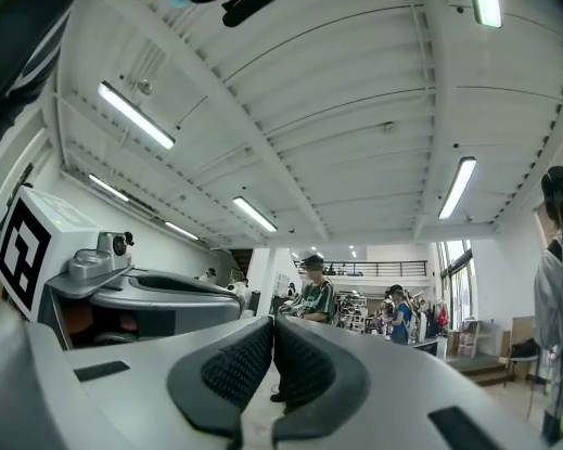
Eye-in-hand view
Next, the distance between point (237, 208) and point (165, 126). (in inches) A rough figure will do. 94 in
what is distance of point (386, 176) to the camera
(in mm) 2240 mm
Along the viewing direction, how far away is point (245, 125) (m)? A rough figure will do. 1.84 m
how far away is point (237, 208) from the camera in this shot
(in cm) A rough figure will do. 397 cm
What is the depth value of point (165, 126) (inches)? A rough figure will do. 78 in
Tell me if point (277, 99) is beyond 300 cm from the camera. Nope
